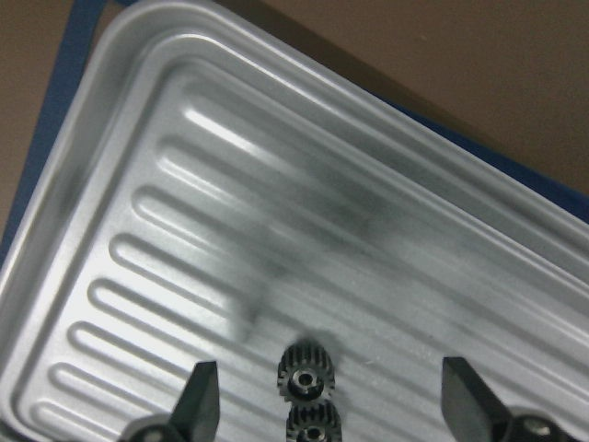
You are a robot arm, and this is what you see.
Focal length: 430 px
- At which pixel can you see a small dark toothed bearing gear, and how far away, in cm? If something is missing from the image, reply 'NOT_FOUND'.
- <305, 376>, 16.1 cm
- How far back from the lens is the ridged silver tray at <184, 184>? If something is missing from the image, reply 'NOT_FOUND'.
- 15.4 cm
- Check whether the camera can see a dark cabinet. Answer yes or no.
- No
